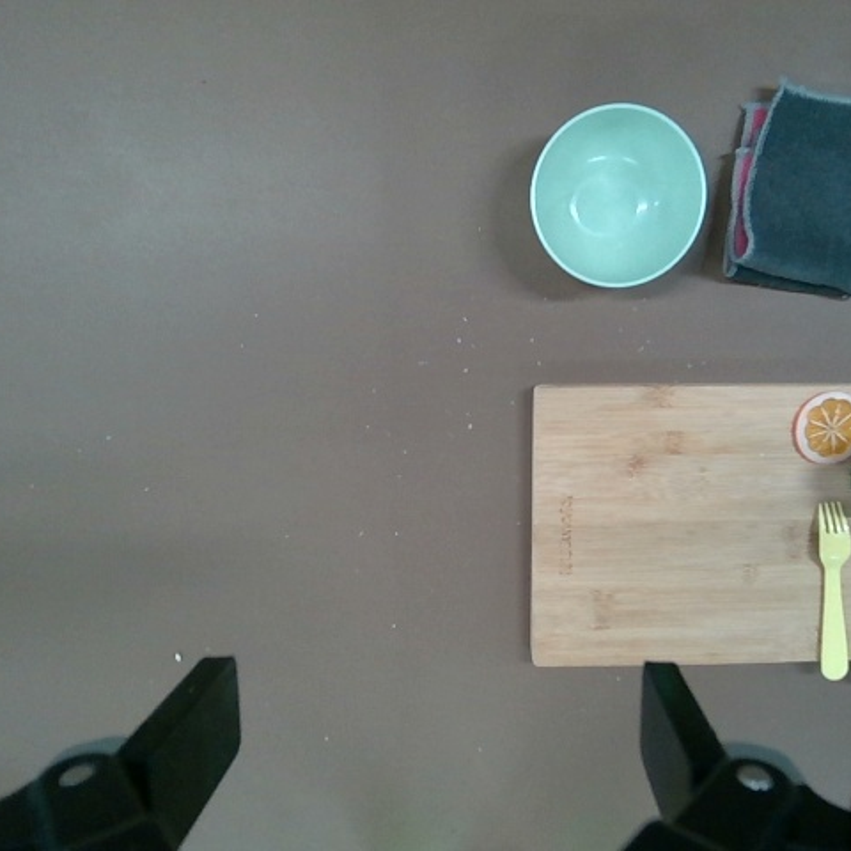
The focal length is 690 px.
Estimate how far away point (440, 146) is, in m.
0.51
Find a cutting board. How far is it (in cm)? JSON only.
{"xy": [736, 522], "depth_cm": 55.0}
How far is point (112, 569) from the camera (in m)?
0.57
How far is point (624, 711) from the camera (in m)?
0.60
